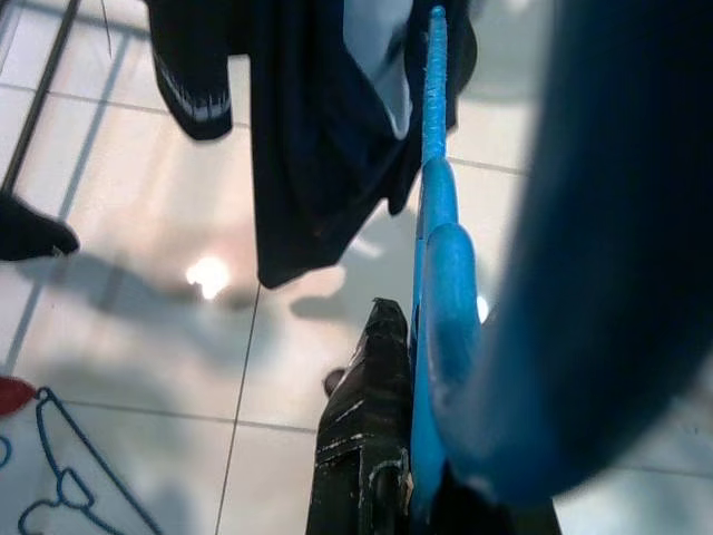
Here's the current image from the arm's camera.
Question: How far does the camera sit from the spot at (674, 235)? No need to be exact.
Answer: It's roughly 7 cm from the lens.

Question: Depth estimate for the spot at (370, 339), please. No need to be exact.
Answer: It's roughly 9 cm from the lens.

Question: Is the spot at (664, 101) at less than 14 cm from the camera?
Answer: yes

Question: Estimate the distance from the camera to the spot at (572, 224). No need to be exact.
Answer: 8 cm.

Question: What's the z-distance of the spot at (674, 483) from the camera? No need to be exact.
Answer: 83 cm, roughly.

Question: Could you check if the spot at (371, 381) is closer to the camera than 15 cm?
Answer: yes

